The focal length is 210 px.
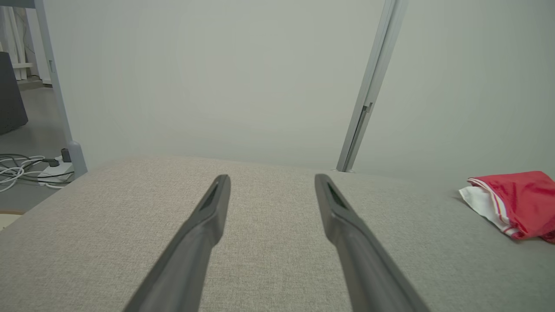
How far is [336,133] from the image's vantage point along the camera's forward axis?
2.487ft

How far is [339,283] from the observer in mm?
227

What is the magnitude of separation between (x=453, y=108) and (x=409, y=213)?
60.9 centimetres

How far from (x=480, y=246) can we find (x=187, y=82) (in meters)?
0.76

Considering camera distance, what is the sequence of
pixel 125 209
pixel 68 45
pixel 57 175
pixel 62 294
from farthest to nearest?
pixel 57 175 → pixel 68 45 → pixel 125 209 → pixel 62 294

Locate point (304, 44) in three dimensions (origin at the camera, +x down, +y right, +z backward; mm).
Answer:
(-320, 82, -631)

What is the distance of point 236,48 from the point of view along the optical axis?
2.042 feet

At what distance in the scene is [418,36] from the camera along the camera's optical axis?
2.108ft

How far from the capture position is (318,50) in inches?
25.26

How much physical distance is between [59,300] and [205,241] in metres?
0.22

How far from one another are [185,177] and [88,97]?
0.55 metres

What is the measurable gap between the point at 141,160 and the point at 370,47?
2.276ft

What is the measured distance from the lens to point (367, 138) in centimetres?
78.3

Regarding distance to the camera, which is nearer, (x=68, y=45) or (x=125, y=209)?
(x=125, y=209)

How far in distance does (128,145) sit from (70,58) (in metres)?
0.30

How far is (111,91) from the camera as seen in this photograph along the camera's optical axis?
0.65 meters

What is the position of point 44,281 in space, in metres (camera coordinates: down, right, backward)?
(0.123, -0.222, -0.189)

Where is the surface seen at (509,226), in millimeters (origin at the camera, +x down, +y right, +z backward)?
(127, 400, -346)

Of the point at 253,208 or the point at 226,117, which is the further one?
the point at 226,117

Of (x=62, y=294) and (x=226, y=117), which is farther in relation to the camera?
(x=226, y=117)

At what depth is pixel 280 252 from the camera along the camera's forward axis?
0.25 metres

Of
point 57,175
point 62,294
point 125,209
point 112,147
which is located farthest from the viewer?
point 57,175

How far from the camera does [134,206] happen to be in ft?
0.98
